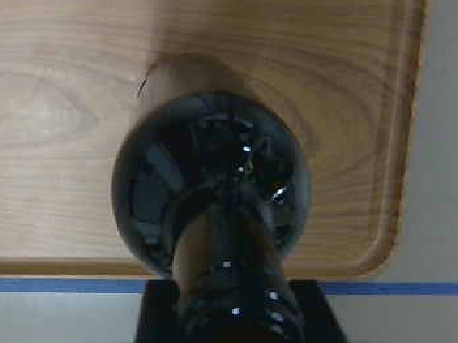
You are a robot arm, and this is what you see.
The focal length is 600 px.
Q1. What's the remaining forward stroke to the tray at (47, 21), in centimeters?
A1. 22.2 centimeters

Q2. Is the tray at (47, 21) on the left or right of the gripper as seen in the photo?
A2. left

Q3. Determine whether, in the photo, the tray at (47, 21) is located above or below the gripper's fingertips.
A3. above

